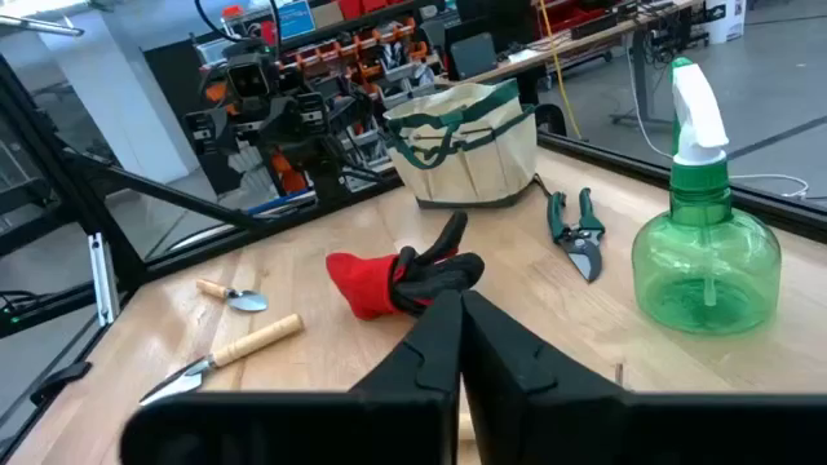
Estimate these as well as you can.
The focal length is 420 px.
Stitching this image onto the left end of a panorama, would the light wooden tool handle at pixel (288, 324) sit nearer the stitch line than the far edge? no
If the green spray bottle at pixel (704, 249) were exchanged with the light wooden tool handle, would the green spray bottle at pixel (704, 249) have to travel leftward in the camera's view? yes
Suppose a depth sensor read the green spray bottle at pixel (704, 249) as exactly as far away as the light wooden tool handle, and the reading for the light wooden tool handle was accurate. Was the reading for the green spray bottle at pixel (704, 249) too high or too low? too high
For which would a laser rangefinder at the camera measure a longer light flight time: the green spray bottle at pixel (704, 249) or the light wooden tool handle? the light wooden tool handle
